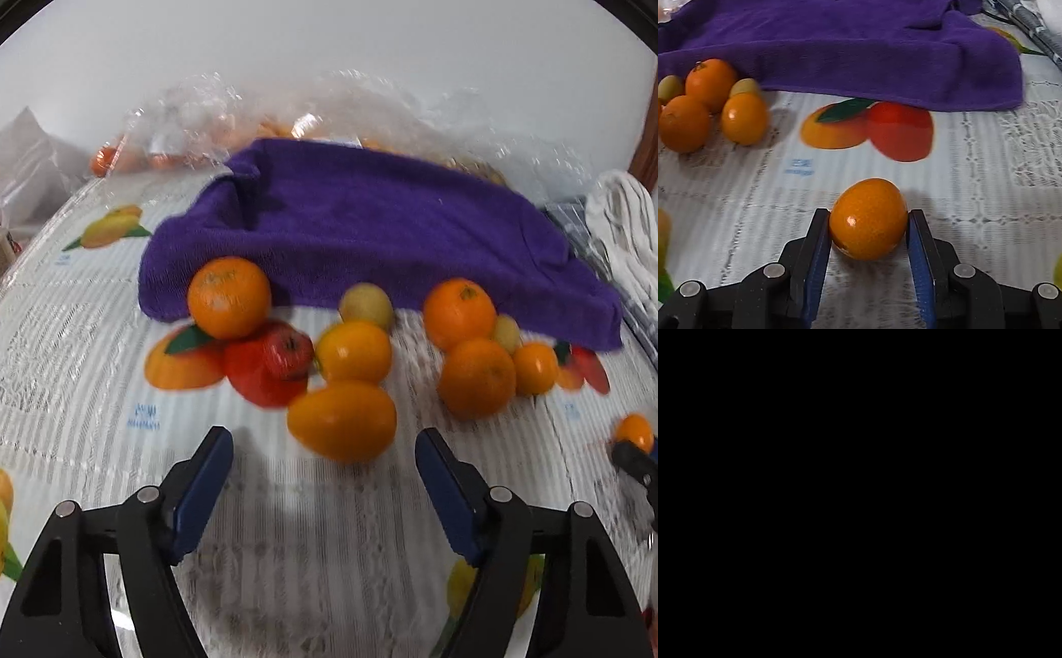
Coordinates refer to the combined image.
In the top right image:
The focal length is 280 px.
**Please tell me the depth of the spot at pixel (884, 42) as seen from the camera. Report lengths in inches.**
6.6

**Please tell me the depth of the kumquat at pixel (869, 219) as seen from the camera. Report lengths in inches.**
4.0

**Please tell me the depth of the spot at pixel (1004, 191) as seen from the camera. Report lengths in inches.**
5.4

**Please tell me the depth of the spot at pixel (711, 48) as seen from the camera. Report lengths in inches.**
7.3

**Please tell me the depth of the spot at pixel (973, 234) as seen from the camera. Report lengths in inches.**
4.9

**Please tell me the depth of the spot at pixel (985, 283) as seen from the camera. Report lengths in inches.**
2.7

